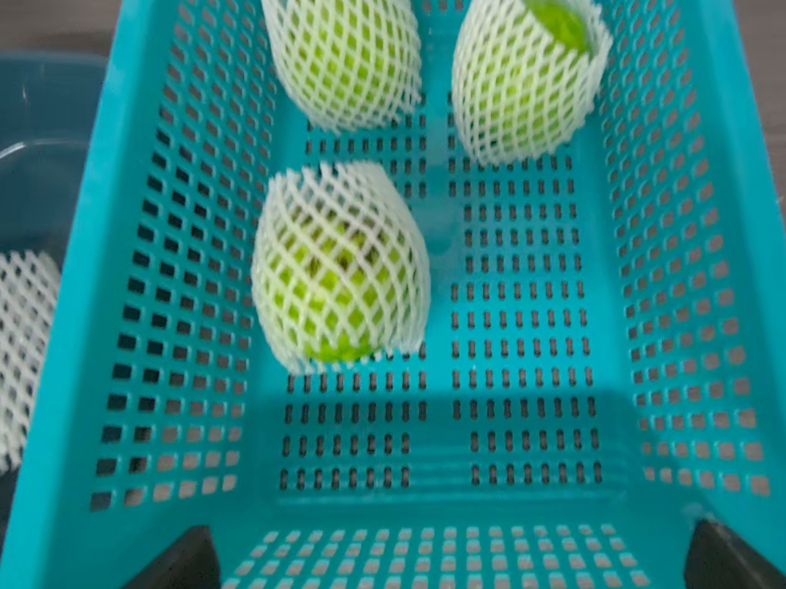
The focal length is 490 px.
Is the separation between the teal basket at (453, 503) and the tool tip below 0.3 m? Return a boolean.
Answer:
true
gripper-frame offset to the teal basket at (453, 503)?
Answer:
left 0.007 m, then down 0.122 m, then forward 0.108 m
